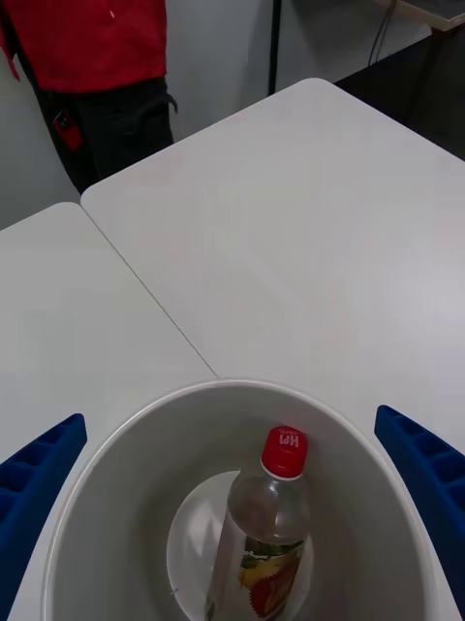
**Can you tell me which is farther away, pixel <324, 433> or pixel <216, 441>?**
pixel <216, 441>

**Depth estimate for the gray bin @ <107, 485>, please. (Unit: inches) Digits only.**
9.8

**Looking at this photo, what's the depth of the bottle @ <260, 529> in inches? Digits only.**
10.2

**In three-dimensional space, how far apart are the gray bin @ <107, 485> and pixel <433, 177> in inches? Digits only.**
28.1

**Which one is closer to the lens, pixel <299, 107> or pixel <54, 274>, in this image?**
pixel <54, 274>

